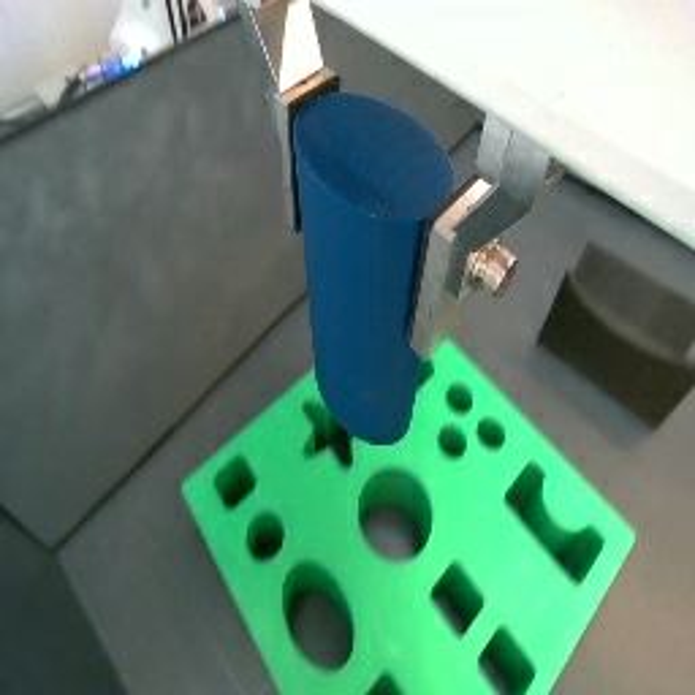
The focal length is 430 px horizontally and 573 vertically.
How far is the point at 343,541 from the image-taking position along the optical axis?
291mm

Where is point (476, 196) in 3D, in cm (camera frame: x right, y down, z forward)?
(3.6, -3.0, 11.0)

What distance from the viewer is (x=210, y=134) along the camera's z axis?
40.1 cm

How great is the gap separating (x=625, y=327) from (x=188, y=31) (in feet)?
1.869

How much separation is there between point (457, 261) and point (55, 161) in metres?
0.351

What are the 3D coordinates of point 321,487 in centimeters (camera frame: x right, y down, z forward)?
(-1.3, 7.5, 30.9)

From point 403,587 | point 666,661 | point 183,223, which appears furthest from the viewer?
point 183,223

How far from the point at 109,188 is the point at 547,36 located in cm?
37.0

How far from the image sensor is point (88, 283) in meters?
0.345

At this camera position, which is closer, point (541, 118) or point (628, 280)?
point (541, 118)

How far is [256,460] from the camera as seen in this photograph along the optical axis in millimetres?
319

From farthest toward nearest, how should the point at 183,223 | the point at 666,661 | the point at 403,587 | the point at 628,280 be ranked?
the point at 628,280 → the point at 183,223 → the point at 666,661 → the point at 403,587

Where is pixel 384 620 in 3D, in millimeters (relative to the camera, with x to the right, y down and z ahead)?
(28, 128, 267)

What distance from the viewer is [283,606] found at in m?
0.280

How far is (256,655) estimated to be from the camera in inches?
11.87

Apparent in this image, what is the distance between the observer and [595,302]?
1.489 feet

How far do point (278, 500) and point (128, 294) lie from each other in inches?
7.44

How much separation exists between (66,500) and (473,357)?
0.375 metres

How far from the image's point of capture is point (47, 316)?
330mm

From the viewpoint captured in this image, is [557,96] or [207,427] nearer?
[557,96]

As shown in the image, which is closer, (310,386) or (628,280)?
(310,386)

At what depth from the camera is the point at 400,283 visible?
129mm

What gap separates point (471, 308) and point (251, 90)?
28.3cm
